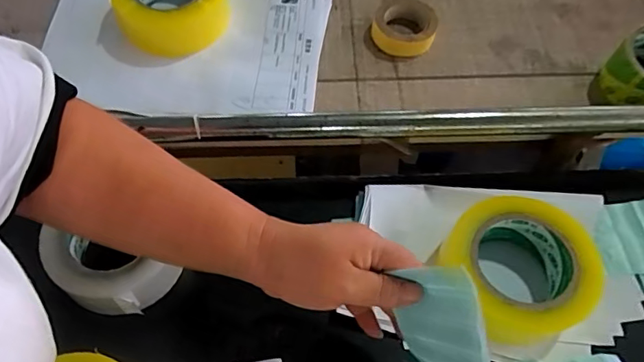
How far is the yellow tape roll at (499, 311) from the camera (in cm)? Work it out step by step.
Opposite edges: (479, 201), (568, 330)
Actual size ≈ 14.1 cm
Size in the image = √((568 - 479)² + (330 - 201)²) = 157 px
Focal length ≈ 510 px
Depth = focal length · actual size / size in the image = 510 · 14.1 / 157 = 45.8 cm
